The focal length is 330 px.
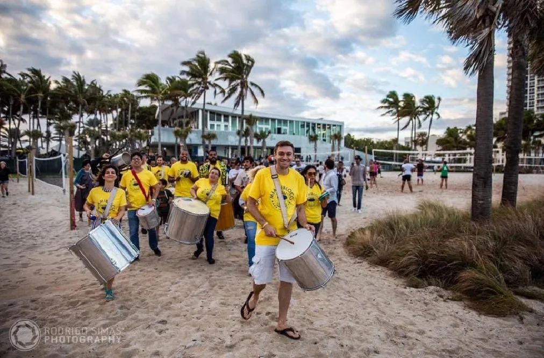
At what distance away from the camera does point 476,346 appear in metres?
3.40

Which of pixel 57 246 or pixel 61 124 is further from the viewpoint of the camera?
pixel 61 124

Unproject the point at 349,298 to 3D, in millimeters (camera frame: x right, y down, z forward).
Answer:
(1072, 1658, 4605)

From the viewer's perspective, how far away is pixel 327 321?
12.8 feet

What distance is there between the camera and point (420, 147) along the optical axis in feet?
237

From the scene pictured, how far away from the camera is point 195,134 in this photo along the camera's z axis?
43.5 m

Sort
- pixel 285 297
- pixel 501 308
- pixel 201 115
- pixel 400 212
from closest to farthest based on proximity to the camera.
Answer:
pixel 285 297
pixel 501 308
pixel 400 212
pixel 201 115

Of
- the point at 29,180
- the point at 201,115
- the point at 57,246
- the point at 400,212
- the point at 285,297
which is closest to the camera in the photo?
the point at 285,297

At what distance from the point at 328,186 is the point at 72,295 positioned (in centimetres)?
549

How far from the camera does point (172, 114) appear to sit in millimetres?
48000

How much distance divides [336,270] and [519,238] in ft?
10.1

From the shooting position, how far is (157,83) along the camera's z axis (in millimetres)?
38031

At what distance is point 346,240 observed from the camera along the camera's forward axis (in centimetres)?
763

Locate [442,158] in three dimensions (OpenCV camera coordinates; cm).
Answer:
(1867, -230, 3638)

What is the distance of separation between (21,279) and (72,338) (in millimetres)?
2393

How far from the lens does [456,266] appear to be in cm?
514

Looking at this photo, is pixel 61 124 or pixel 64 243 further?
pixel 61 124

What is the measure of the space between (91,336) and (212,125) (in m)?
44.4

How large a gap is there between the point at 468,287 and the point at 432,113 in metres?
53.9

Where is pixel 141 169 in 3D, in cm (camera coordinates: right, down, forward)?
(-232, -16, 588)

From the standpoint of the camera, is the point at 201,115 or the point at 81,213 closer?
the point at 81,213

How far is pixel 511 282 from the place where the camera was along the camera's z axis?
4.79 m

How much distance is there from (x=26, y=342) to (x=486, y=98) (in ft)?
27.2
